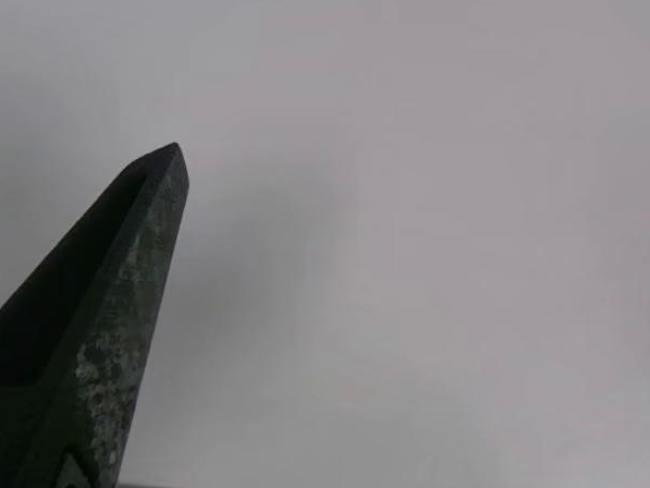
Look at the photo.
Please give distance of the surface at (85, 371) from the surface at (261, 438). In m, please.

About 0.215 meters.

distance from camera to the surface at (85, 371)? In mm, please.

About 84 millimeters.

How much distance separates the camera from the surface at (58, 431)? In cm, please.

About 7.8 centimeters.

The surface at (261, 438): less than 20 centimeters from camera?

No.

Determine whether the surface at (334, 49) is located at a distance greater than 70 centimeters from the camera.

No.

